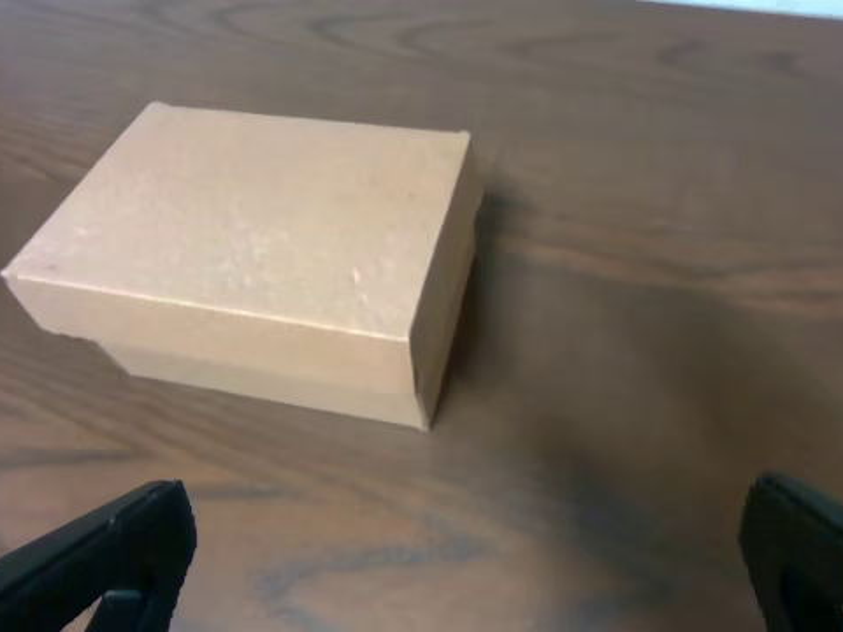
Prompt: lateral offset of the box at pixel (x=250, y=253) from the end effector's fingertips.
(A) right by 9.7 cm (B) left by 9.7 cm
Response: (B)

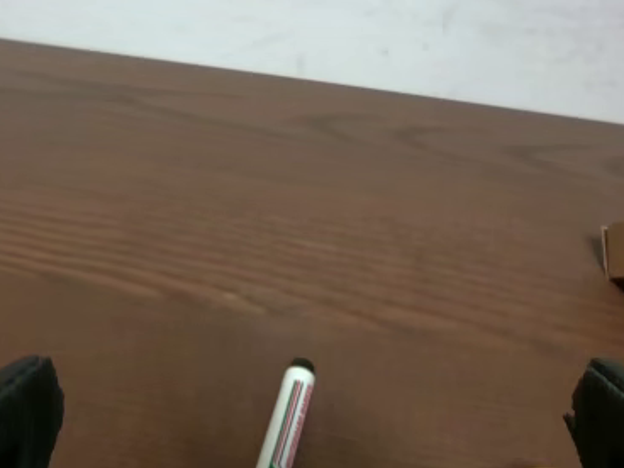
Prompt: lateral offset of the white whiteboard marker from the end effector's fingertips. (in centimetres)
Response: Left by 0.6 cm

